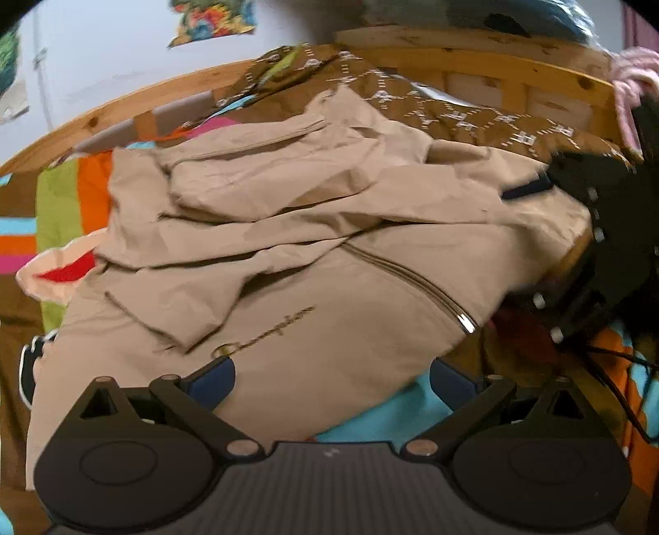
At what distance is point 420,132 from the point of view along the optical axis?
0.40 m

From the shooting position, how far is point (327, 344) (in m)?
0.20

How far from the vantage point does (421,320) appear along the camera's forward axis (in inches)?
7.68

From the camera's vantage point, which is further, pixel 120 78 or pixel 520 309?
pixel 120 78

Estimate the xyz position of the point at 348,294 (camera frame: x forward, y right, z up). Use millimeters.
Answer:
(225, 10, -7)

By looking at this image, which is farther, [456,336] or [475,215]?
[475,215]

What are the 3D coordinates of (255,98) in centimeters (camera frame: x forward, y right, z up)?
(56.7, -17.3, 41.4)

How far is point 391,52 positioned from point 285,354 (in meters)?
0.75

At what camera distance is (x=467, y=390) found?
10.1 cm

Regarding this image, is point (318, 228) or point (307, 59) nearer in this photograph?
point (318, 228)

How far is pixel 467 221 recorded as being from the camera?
0.28 metres

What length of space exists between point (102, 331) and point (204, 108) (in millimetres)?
589

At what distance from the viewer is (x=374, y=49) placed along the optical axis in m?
0.61

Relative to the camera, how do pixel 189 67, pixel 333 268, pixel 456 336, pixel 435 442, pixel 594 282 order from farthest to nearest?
pixel 189 67 → pixel 333 268 → pixel 456 336 → pixel 594 282 → pixel 435 442

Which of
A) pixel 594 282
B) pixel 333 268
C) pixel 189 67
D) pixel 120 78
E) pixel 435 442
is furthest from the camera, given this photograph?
pixel 189 67

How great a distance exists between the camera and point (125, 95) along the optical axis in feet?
1.40

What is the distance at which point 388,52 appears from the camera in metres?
0.58

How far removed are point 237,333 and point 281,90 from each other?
0.58 m

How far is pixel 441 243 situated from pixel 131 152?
46.1 centimetres

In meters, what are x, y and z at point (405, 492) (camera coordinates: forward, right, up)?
(0.045, 0.013, -0.038)

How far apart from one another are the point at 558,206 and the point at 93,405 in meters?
0.41

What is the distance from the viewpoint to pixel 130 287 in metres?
0.26

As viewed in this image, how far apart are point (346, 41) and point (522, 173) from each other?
68.0 cm
